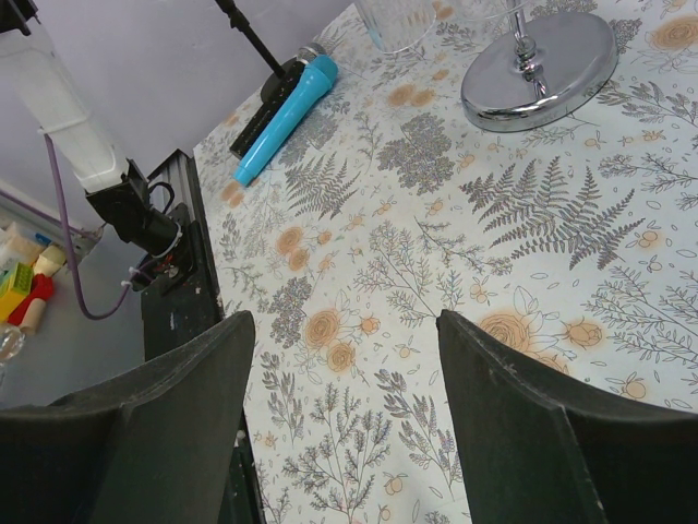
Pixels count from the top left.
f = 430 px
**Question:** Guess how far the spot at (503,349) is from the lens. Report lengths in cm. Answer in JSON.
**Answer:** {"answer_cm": 10.7}

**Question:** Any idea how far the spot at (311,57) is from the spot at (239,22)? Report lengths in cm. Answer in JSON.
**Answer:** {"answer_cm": 12.7}

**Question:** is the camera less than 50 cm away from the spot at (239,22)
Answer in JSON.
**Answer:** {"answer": false}

